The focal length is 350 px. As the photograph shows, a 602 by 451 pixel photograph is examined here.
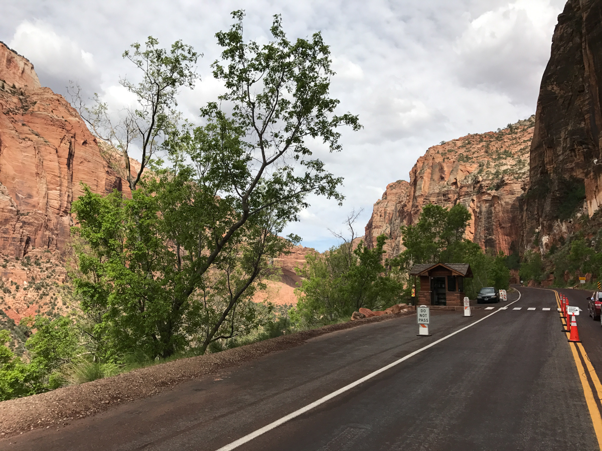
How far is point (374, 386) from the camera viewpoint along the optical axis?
6.47 metres

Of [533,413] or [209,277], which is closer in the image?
[533,413]

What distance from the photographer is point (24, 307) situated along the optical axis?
52.4m

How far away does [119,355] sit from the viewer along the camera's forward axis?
42.3 ft

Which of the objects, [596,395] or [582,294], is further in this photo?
[582,294]

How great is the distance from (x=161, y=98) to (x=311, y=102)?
696 centimetres

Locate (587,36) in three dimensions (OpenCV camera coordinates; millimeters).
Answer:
(50777, -33599, 62844)

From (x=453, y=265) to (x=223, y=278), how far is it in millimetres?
20023

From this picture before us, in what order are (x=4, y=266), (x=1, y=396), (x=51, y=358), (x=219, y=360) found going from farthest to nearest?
(x=4, y=266)
(x=51, y=358)
(x=1, y=396)
(x=219, y=360)

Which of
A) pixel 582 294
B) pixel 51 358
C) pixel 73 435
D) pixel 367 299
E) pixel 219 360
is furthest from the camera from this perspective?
pixel 582 294

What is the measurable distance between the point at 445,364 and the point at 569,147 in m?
87.1

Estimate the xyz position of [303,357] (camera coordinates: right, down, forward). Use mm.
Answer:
(73, 3484, 9336)

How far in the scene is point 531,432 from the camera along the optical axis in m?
4.48

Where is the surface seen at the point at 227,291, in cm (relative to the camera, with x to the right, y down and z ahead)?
(-379, 343, 1827)

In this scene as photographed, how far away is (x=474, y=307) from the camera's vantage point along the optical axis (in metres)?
28.9

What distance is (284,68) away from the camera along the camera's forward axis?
14.2 m

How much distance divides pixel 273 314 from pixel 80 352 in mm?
12512

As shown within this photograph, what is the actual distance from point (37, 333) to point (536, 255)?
3499 inches

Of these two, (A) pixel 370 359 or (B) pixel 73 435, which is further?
(A) pixel 370 359

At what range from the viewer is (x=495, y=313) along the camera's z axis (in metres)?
23.5

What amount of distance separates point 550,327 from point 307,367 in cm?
1284

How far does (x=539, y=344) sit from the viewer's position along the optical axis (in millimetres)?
11164

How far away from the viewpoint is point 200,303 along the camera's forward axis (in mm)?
15148
